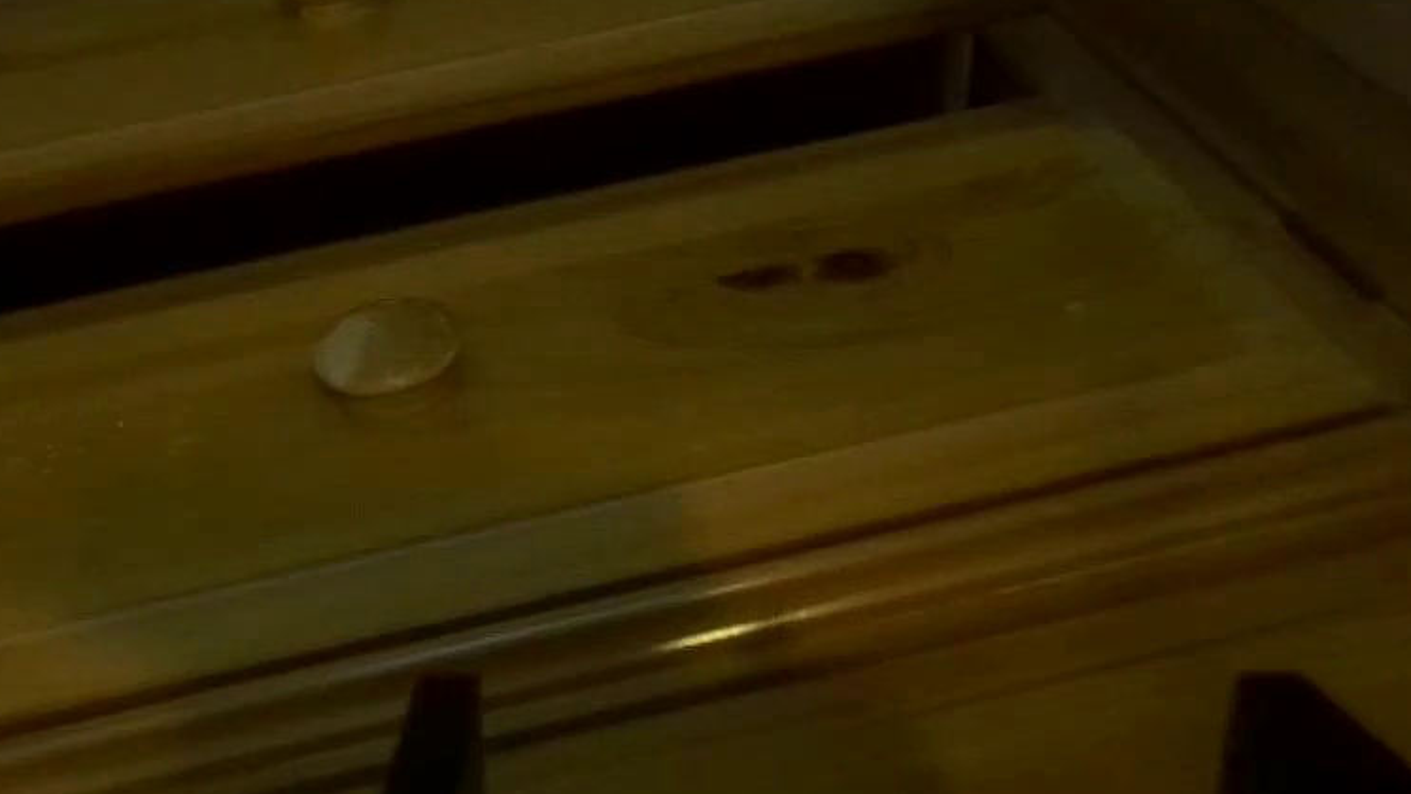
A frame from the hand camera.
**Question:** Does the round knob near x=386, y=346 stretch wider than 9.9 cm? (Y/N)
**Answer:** N.

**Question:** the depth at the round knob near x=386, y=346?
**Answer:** 41.2 cm.

